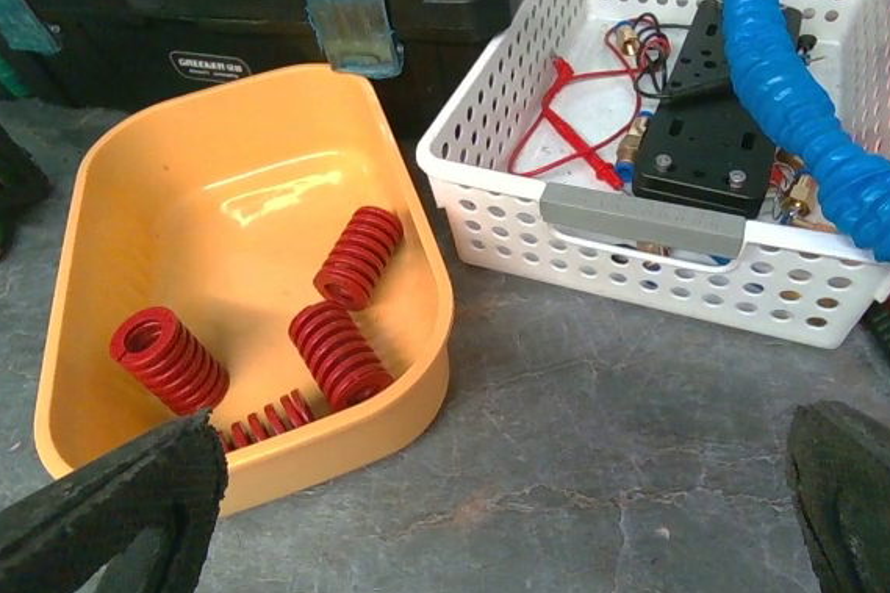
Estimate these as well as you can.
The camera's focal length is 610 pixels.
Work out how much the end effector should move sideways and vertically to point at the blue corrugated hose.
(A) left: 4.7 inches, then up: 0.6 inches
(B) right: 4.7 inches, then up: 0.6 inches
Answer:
(B) right: 4.7 inches, then up: 0.6 inches
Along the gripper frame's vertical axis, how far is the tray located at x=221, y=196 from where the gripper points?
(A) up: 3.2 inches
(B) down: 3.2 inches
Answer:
(B) down: 3.2 inches
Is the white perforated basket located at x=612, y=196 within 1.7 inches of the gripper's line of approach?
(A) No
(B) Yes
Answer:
(A) No
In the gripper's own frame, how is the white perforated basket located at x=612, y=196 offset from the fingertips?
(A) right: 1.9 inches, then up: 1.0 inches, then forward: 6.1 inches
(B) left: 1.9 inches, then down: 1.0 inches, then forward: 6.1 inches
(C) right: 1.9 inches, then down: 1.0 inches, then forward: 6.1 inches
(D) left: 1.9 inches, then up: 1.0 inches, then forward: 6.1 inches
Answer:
(C) right: 1.9 inches, then down: 1.0 inches, then forward: 6.1 inches
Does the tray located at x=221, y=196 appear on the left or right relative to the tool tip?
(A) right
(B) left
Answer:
(B) left
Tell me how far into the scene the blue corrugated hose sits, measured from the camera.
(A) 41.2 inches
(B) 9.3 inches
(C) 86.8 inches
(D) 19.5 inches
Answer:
(B) 9.3 inches
